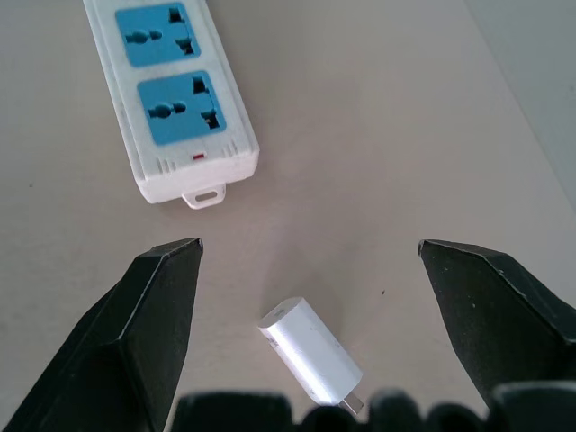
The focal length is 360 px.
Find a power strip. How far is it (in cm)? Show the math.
Position in the image: (189, 137)
Edges: (116, 112), (233, 78)
Apparent span = sqrt((233 - 116)^2 + (112 - 78)^2) = 122 px
True span ≈ 5.6 cm
Depth = focal length * true span / apparent span = 360 * 5.6 / 122 = 16.5 cm
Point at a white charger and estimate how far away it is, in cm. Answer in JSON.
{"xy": [325, 369], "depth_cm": 16.2}
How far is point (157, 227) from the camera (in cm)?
18.5
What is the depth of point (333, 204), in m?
0.222
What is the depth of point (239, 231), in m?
0.199
